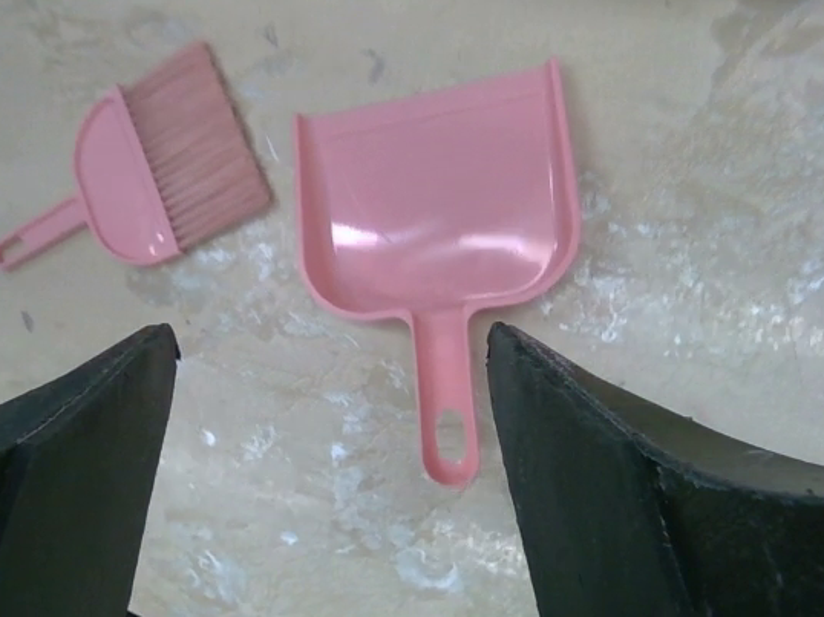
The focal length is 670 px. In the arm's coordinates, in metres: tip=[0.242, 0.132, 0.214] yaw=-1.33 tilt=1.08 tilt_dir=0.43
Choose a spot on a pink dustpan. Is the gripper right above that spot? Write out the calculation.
Pink dustpan: pixel (440, 215)
Going straight down, the gripper lands at: (451, 399)
Offset right in the image ≈ -0.005 m
Offset up in the image ≈ 0.096 m
Image right, in the arm's axes = (cos(yaw), sin(yaw)) = (cos(-1.33), sin(-1.33)) = (0.238, -0.971)
Image up, in the arm's axes = (-sin(yaw), cos(yaw)) = (0.971, 0.238)
Move = offset right · image right + offset up · image up = -0.005 · (0.238, -0.971) + 0.096 · (0.971, 0.238) = (0.092, 0.028) m
New position = tip + move = (0.242, 0.132) + (0.092, 0.028) = (0.334, 0.160) m
Distance to move = √(0.092² + 0.028²) = 0.096 m
Lined up (within 0.02 m)? 0.096 ≥ 0.02, so no
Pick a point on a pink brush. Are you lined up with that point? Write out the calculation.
Pink brush: pixel (164, 166)
Going straight down, the gripper lands at: (451, 399)
Offset right in the image ≈ -0.169 m
Offset up in the image ≈ 0.140 m
Image right, in the arm's axes = (cos(yaw), sin(yaw)) = (cos(-1.33), sin(-1.33)) = (0.238, -0.971)
Image up, in the arm's axes = (-sin(yaw), cos(yaw)) = (0.971, 0.238)
Move = offset right · image right + offset up · image up = -0.169 · (0.238, -0.971) + 0.140 · (0.971, 0.238) = (0.096, 0.197) m
New position = tip + move = (0.242, 0.132) + (0.096, 0.197) = (0.338, 0.329) m
Distance to move = √(0.096² + 0.197²) = 0.219 m
Lined up (within 0.02 m)? 0.219 ≥ 0.02, so no
